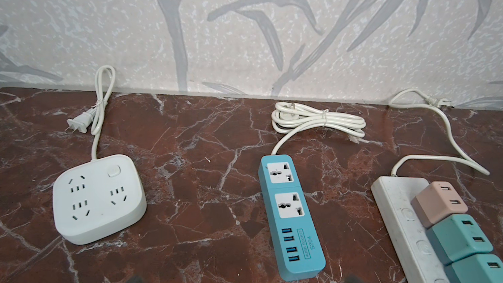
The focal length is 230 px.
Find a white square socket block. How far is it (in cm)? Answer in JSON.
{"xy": [97, 191], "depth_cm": 28.9}
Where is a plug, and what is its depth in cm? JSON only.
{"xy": [481, 281], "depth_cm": 22.9}
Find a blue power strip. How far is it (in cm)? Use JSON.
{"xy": [297, 247], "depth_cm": 27.0}
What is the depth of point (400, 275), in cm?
29.3
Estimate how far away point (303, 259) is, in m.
0.26
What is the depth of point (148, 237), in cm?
29.0
